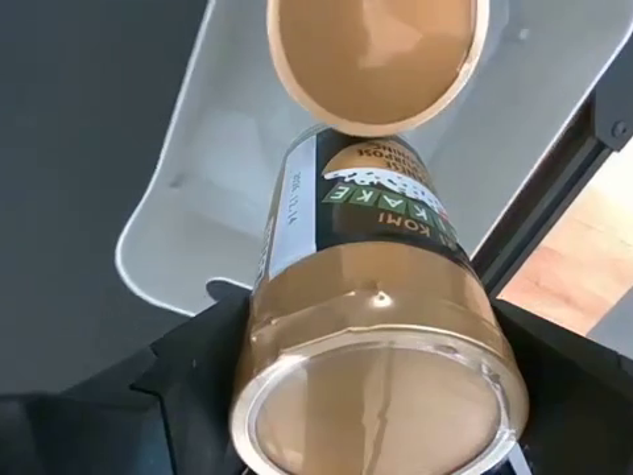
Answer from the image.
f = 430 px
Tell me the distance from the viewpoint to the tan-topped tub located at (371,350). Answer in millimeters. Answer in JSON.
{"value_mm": 72}
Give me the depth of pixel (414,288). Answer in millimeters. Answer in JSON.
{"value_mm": 77}
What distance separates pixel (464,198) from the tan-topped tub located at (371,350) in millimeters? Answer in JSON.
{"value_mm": 149}
